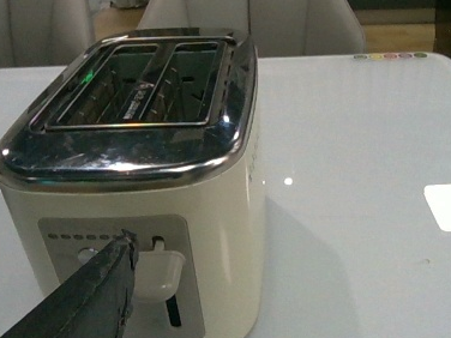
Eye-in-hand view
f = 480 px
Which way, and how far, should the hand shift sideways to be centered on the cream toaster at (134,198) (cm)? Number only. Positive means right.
-8.3
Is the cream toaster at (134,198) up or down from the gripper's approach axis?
down
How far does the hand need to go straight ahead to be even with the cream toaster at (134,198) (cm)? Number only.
12.6
